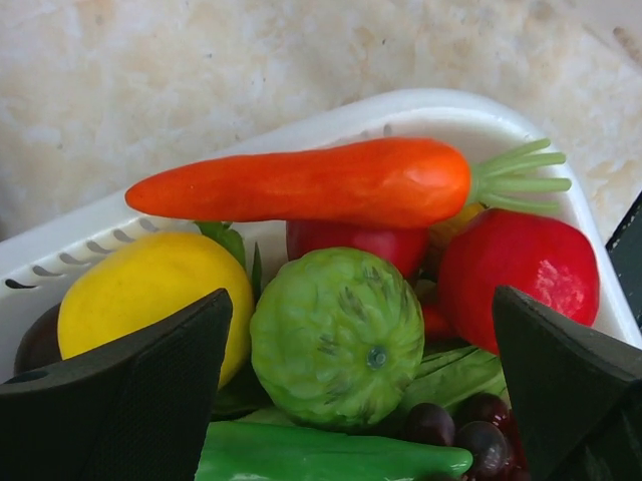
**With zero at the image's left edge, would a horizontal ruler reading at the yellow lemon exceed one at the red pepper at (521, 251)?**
no

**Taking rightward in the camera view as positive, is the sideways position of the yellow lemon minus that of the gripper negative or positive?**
negative

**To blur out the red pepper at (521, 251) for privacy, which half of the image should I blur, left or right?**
right

